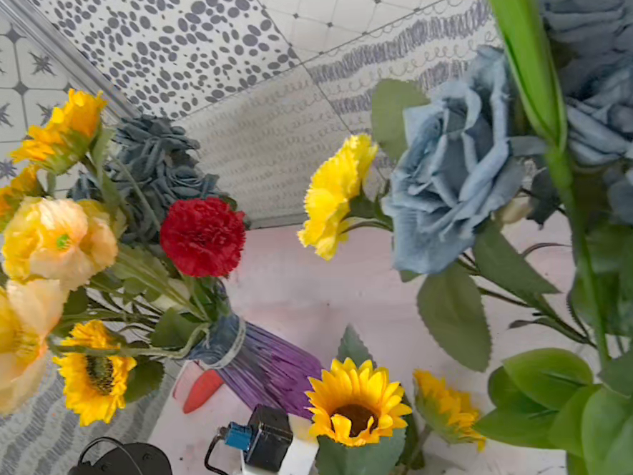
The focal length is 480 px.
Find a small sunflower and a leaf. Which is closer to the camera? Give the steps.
Small sunflower: at (357, 407), depth: about 33.3 cm
Leaf: at (448, 294), depth: about 22.3 cm
Depths: 22.3 < 33.3
Closer to the camera: leaf
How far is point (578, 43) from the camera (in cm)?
21.2
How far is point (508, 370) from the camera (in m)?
0.288
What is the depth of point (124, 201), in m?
0.474
